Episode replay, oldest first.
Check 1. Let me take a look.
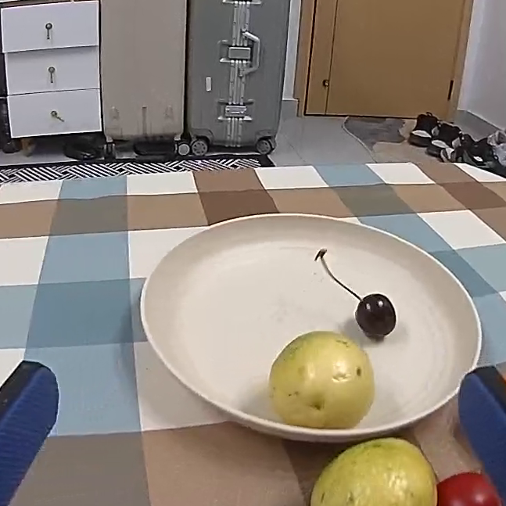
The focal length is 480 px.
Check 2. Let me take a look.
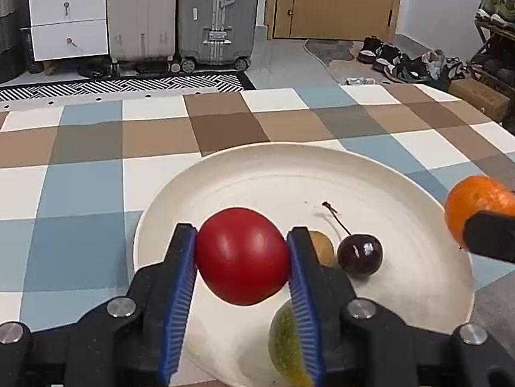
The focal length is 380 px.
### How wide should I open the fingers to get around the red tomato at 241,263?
0.027 m

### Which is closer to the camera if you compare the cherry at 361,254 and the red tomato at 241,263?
The red tomato

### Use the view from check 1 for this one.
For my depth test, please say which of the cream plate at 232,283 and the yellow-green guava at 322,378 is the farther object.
The cream plate

